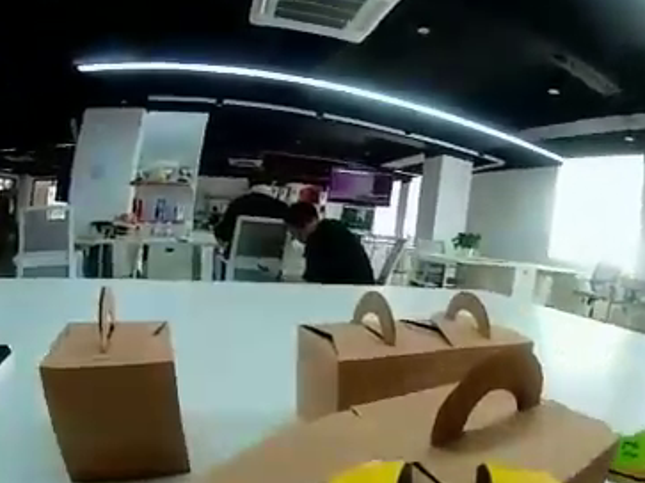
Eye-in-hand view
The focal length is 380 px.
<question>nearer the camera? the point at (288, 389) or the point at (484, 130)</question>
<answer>point at (288, 389)</answer>
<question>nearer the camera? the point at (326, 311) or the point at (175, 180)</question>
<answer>point at (326, 311)</answer>
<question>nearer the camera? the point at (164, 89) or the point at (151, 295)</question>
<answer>point at (151, 295)</answer>
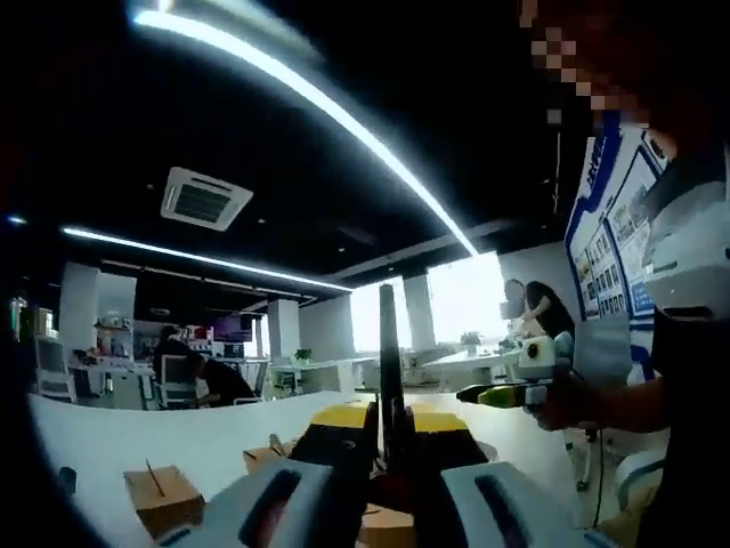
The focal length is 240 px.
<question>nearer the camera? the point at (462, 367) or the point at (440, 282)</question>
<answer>point at (462, 367)</answer>
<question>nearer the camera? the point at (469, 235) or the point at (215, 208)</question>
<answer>point at (215, 208)</answer>
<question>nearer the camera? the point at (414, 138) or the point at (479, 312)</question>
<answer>point at (414, 138)</answer>
